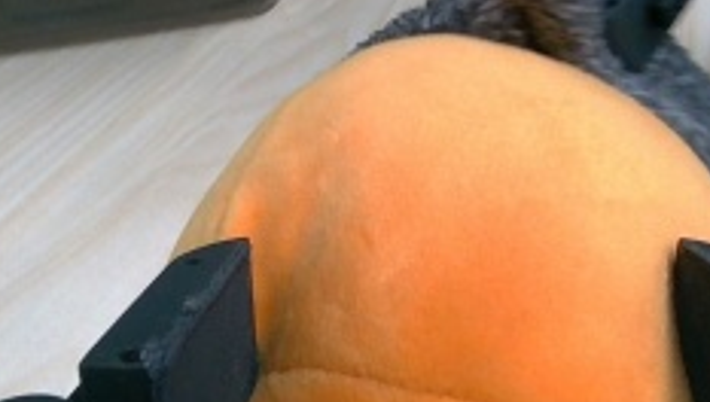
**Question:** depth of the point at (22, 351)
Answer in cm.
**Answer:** Approximately 19.4 centimetres.

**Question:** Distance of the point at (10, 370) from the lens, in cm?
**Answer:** Approximately 19.0 centimetres.

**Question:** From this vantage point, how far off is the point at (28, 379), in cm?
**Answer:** Approximately 18.8 centimetres.

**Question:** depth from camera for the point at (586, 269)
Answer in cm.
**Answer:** Approximately 8.9 centimetres.

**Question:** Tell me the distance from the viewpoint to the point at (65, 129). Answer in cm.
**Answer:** Approximately 26.4 centimetres.

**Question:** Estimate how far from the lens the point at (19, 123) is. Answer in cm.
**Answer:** Approximately 26.6 centimetres.

